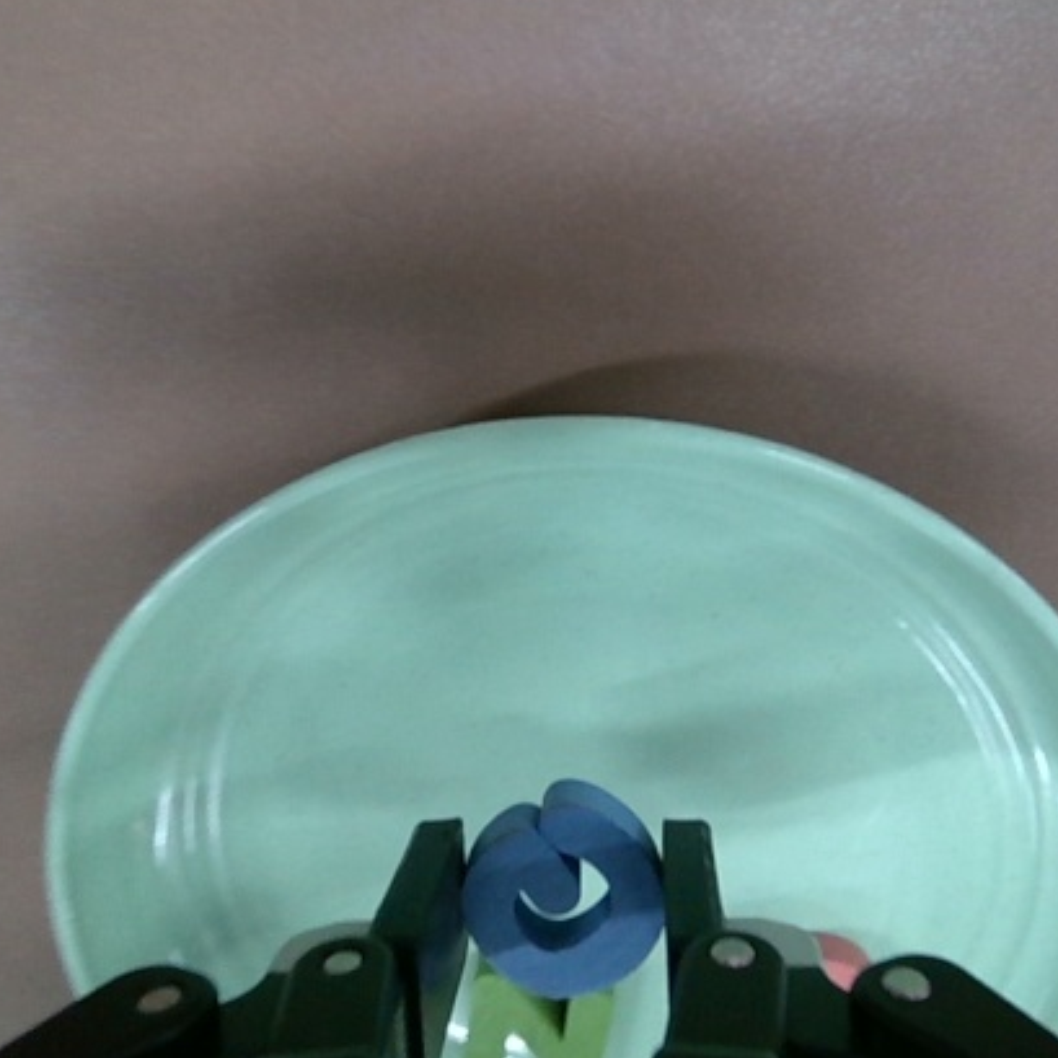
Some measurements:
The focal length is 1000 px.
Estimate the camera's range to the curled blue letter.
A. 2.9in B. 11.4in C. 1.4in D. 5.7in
D. 5.7in
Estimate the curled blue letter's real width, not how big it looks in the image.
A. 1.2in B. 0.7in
A. 1.2in
